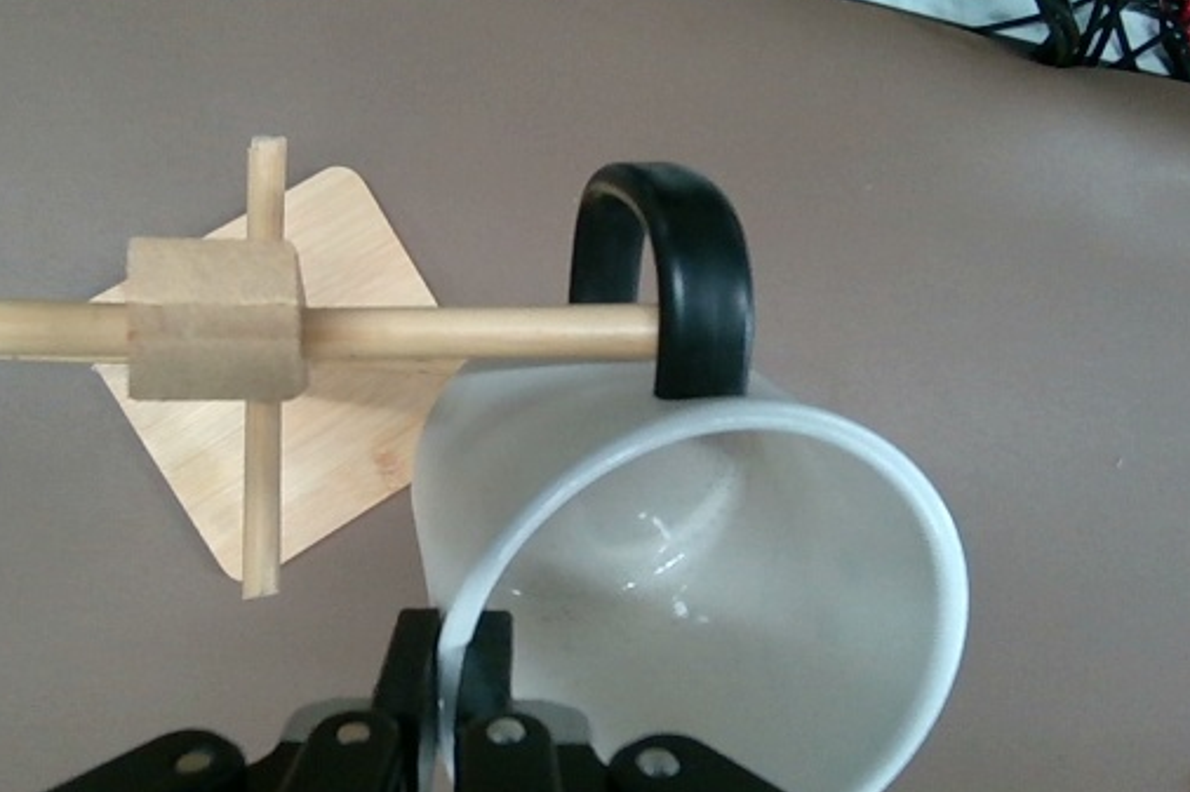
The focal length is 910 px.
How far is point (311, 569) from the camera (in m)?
0.469
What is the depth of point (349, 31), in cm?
48.4
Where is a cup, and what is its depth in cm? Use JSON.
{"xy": [723, 565], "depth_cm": 22.5}
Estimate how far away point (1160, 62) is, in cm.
58.3
